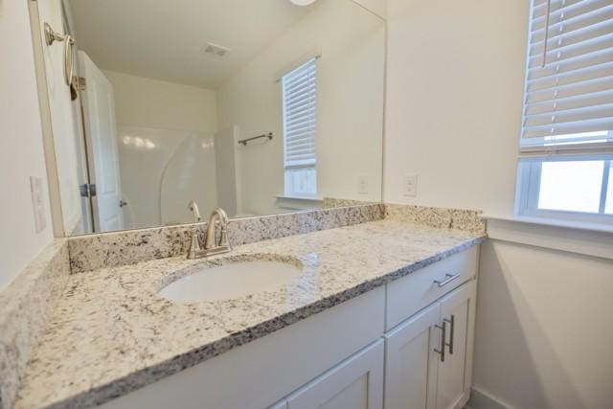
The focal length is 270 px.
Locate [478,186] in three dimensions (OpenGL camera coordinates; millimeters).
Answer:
(719, 76, -1143)

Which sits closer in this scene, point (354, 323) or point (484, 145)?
point (354, 323)

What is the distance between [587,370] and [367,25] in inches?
66.8

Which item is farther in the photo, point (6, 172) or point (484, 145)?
point (484, 145)

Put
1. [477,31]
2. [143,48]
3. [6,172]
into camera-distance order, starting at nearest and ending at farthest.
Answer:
[6,172]
[143,48]
[477,31]

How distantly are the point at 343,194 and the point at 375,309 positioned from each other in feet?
2.70

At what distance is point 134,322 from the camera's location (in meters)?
0.49

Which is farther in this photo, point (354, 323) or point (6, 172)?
point (354, 323)

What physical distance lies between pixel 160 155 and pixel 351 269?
72 centimetres

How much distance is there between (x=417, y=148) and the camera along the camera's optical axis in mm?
1341

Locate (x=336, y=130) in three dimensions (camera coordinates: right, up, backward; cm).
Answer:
(16, 39, -145)

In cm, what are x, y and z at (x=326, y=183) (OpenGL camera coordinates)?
(10, 11, -143)

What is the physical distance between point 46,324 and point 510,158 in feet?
4.63

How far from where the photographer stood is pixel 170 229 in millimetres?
876

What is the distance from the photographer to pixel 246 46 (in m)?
1.07

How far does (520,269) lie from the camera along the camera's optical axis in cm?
106

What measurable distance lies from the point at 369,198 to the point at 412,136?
0.38 meters

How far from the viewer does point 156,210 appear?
2.94 feet

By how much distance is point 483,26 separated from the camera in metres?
1.08

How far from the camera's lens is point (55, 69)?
0.73 meters

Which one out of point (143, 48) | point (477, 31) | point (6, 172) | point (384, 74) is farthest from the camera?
point (384, 74)

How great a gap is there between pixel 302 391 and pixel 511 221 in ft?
3.19

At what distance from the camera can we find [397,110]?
1.41m
